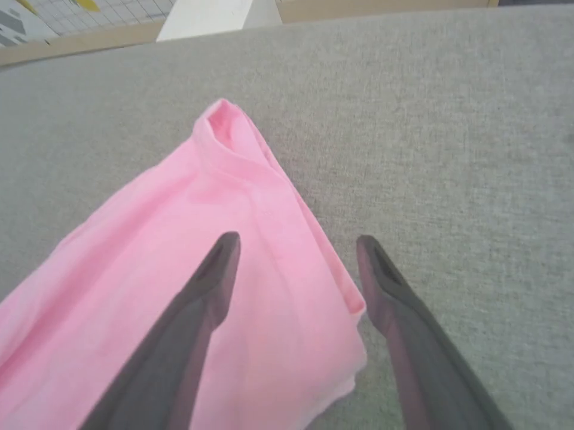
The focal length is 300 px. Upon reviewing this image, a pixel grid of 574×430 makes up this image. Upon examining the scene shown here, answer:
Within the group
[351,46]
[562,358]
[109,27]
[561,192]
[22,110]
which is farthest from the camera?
[109,27]

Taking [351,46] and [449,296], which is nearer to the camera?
[449,296]

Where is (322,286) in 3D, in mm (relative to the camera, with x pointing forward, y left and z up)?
(123, -15, -30)

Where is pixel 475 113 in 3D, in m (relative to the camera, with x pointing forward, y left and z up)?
(0.147, -0.095, 0.051)

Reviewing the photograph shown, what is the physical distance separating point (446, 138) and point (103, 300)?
0.19m

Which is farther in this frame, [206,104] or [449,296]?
[206,104]

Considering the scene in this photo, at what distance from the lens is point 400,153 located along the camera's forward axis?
0.491ft

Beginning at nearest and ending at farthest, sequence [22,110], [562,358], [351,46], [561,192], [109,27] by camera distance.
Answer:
[562,358], [561,192], [351,46], [22,110], [109,27]

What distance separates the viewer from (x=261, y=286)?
0.430 ft

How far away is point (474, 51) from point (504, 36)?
0.068ft

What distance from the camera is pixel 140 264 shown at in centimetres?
14.8

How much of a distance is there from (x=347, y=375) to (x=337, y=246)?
54 mm

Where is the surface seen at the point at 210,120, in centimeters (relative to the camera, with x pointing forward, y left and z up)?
(16.1, 4.2, 5.2)

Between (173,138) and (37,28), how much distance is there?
1.21 m

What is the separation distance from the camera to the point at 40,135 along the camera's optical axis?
9.88 inches

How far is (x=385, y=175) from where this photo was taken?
0.15m

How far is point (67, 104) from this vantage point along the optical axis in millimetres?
261

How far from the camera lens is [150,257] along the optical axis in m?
0.15

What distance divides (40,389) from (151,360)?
129mm

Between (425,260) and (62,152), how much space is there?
0.27 meters

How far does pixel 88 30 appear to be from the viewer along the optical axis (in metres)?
0.91

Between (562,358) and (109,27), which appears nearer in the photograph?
(562,358)

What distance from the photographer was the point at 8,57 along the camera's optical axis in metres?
1.15
